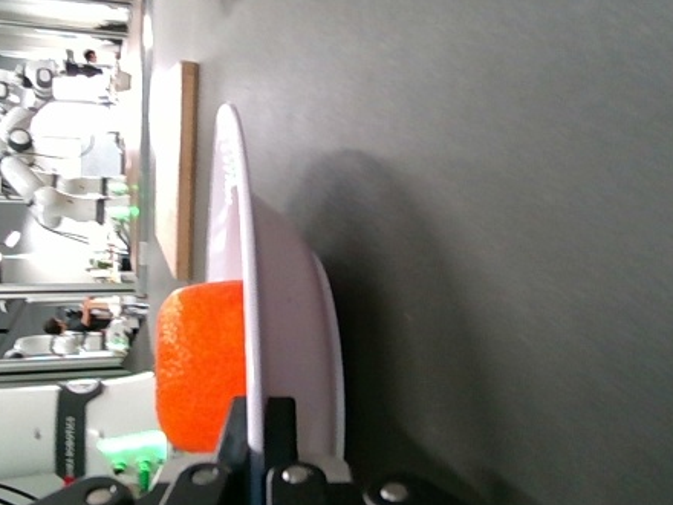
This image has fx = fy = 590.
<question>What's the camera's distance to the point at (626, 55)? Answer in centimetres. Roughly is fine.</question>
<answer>10 centimetres</answer>
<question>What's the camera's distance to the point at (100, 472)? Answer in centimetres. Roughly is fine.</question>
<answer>73 centimetres</answer>
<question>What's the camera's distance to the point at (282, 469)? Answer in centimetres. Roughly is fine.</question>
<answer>13 centimetres</answer>
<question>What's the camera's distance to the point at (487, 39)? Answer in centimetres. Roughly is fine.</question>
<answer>14 centimetres</answer>
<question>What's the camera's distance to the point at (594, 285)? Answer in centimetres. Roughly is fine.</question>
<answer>11 centimetres</answer>
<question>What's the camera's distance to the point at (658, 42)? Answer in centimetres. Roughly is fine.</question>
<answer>10 centimetres</answer>
